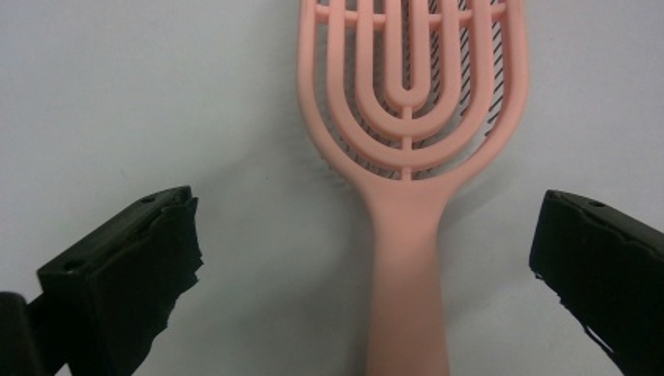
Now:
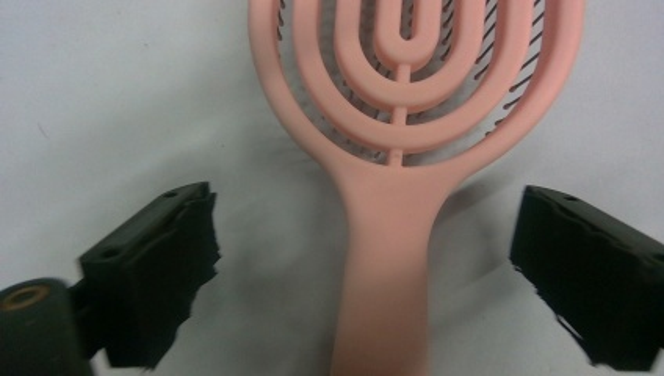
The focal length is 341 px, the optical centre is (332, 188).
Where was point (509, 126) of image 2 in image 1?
[486, 147]
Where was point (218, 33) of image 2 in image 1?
[261, 93]
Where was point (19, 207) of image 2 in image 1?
hidden
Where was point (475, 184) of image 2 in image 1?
[469, 196]
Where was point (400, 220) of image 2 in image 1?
[413, 220]
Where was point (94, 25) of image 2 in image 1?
[166, 93]
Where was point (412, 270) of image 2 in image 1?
[426, 258]
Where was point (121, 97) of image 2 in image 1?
[186, 145]
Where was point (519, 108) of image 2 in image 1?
[492, 135]
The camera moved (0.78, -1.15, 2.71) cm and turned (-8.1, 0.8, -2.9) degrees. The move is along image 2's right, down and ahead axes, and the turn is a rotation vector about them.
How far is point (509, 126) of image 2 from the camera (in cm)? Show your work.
Same point in image 1: (486, 147)
Lens distortion: small
Without the rotation = (486, 147) rotated by (8.1, -0.8, 2.9) degrees = (487, 105)
Shift in x = 487 − 509 = -22 px
Pixels from centre = 487 − 332 = 155 px
Depth = (focal length × move right − pixels from centre × move ahead) / shift = (341 × 0.78 − 155 × 2.71) / (-22) = (265.98 − 420.05) / (-22) = -154.07 / (-22) = 7.0 cm
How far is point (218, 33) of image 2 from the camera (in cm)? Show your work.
Same point in image 1: (261, 93)
Lens distortion: small
Without the rotation = (261, 93) rotated by (8.1, -0.8, 2.9) degrees = (259, 34)
Shift in x = 259 − 218 = 41 px
Pixels from centre = 259 − 332 = -73 px
Depth = (focal length × move right − pixels from centre × move ahead) / shift = (341 × 0.78 − (-73) × 2.71) / 41 = (265.98 − (-197.83)) / 41 = 463.81 / 41 = 11.3 cm
